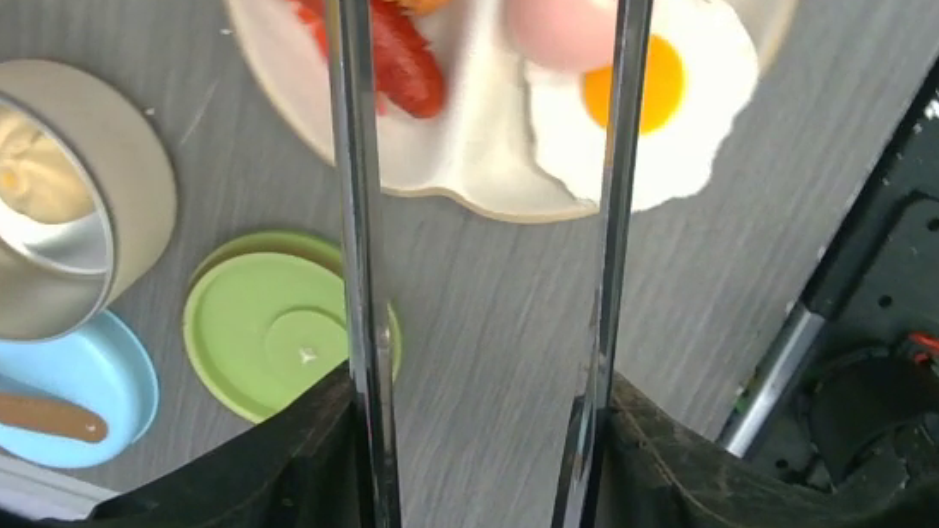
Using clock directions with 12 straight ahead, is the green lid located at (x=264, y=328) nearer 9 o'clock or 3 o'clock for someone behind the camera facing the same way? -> 9 o'clock
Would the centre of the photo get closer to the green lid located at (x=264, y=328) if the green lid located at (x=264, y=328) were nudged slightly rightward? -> yes
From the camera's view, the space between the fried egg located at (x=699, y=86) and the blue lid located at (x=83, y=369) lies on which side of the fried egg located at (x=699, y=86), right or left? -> left
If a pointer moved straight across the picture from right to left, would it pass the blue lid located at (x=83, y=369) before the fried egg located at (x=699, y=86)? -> no
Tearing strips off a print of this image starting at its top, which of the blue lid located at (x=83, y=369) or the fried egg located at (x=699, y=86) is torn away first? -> the fried egg
